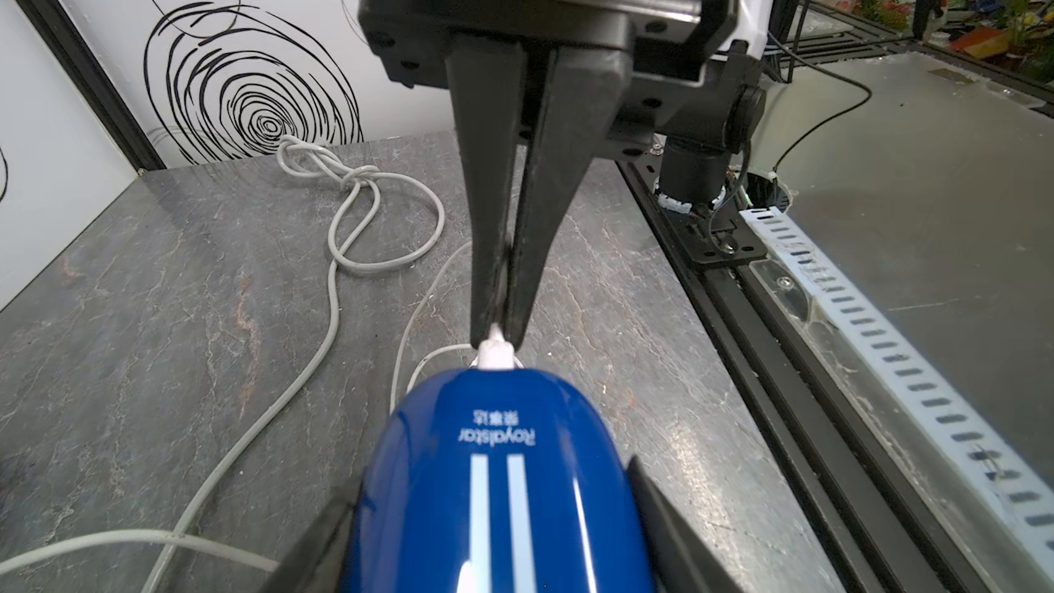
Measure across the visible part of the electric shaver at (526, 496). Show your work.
Real size ≈ 5.1 cm
Edges: (361, 496), (632, 496)
Size in the image = 632 - 361 = 271 px
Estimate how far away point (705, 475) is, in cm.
26.0
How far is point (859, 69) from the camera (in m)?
0.64
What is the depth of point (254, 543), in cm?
26.0
